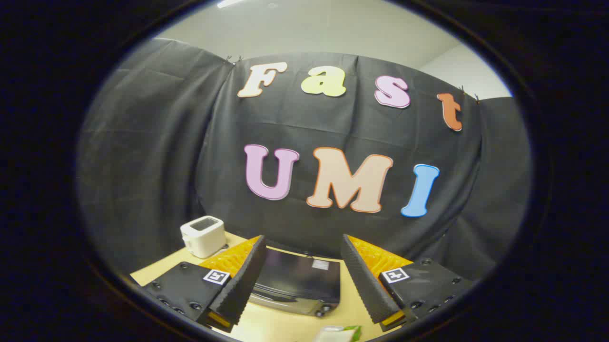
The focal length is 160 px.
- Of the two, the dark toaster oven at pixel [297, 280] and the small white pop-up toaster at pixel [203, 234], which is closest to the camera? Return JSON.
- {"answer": "dark toaster oven"}
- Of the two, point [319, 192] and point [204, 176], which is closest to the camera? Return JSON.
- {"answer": "point [319, 192]"}
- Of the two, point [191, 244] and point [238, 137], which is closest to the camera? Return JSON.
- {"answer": "point [191, 244]"}
